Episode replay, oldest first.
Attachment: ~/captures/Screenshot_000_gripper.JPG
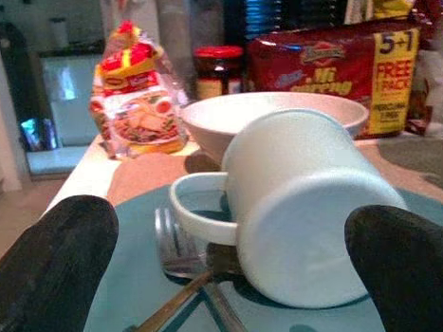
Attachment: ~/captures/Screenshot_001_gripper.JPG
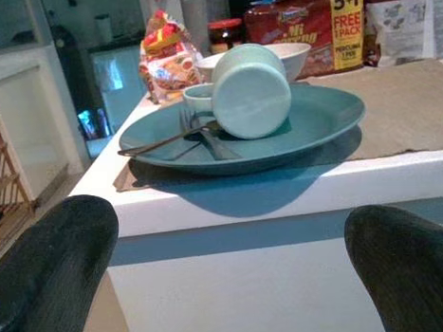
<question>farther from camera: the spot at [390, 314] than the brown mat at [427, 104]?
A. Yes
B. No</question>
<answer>B.</answer>
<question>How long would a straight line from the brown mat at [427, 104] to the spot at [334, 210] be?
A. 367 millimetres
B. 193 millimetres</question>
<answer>B.</answer>
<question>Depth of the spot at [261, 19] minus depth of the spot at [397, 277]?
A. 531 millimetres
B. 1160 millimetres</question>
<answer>A.</answer>
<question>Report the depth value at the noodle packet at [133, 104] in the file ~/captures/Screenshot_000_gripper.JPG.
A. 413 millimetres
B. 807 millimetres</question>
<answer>A.</answer>
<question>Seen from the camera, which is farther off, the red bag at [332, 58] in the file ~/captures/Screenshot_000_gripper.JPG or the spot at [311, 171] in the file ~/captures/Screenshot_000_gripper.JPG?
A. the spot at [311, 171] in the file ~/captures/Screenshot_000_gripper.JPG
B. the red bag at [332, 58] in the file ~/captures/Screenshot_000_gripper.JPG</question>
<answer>B.</answer>
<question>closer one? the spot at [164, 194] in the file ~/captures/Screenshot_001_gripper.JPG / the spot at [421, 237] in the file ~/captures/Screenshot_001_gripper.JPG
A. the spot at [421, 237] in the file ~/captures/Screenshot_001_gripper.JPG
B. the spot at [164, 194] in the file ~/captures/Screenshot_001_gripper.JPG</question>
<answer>A.</answer>
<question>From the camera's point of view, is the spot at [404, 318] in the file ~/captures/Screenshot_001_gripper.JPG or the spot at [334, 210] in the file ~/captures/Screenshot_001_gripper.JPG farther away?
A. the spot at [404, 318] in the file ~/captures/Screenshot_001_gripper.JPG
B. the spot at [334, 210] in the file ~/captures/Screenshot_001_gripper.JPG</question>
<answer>B.</answer>
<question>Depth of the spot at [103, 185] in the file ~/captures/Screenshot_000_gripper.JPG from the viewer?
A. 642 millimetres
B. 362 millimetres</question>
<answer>B.</answer>
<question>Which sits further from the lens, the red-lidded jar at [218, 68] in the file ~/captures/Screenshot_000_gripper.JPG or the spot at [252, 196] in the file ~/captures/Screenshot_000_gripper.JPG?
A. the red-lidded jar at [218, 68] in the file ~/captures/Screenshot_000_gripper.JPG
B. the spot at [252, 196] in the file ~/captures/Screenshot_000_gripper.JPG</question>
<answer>A.</answer>
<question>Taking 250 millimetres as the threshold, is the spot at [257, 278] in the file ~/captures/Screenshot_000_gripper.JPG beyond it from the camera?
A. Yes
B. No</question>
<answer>B.</answer>
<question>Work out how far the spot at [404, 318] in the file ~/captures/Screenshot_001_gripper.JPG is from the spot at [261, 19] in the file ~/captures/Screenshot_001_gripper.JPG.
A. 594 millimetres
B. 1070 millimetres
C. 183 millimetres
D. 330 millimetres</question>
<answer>A.</answer>
